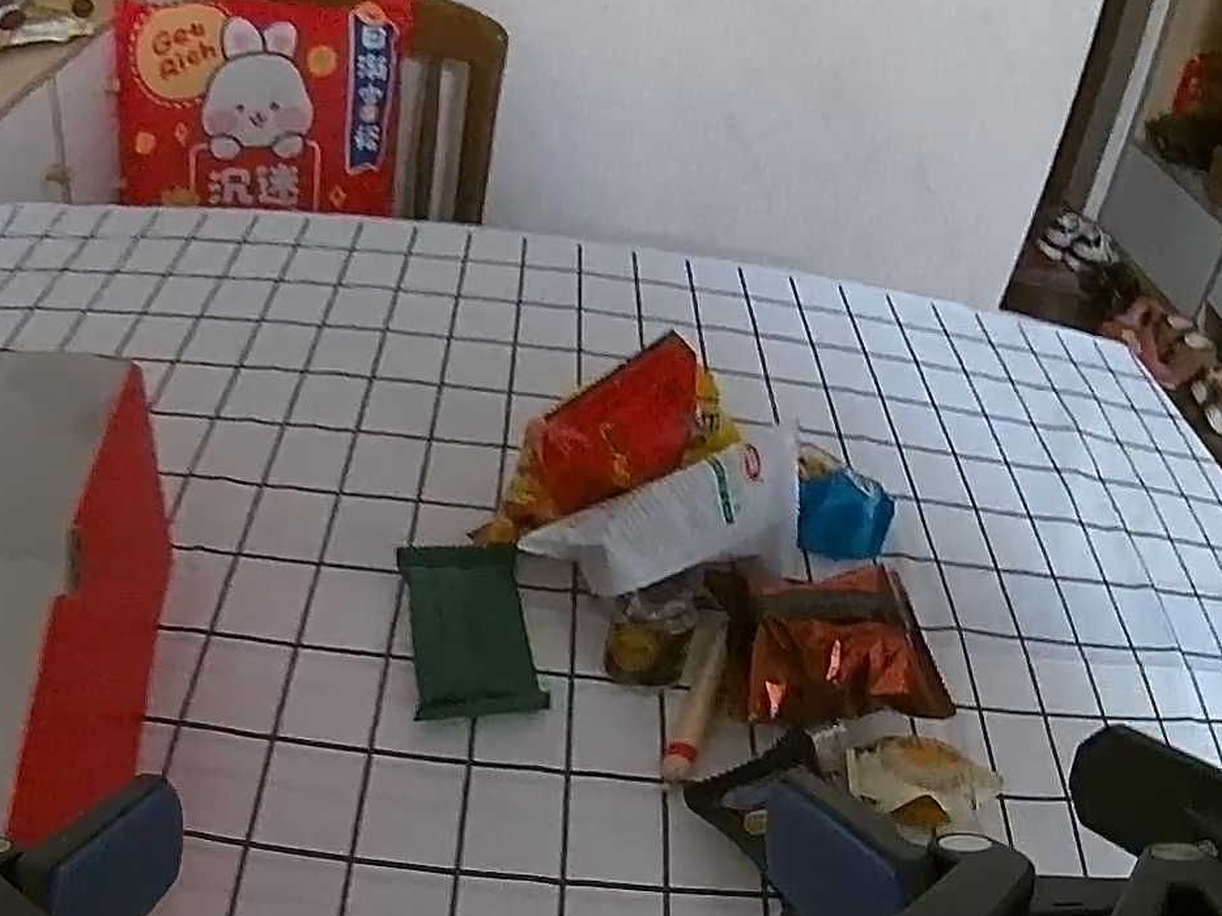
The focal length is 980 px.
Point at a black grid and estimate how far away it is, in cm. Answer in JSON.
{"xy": [388, 887], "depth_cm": 33.0}
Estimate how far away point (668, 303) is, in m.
0.614
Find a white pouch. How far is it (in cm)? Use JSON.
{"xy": [729, 503], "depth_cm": 41.1}
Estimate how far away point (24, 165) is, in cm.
83.8
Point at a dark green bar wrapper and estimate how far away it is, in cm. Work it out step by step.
Location: (475, 663)
Edge pixels: (413, 636), (524, 623)
Apparent size = √((524 - 413)² + (636 - 623)²) = 112 px
Real size ≈ 4.7 cm
Distance from the camera = focal length · real size / apparent size = 980 · 4.7 / 112 = 41.1 cm
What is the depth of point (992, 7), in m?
1.016
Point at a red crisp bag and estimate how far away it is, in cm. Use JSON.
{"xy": [242, 97], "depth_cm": 102.2}
